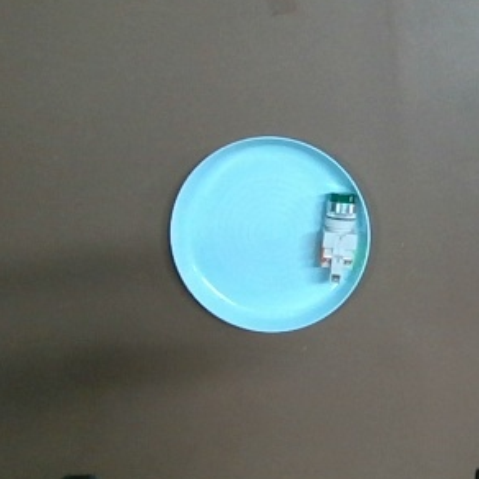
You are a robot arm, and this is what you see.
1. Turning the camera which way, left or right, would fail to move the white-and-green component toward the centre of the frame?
left
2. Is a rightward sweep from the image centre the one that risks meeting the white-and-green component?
yes
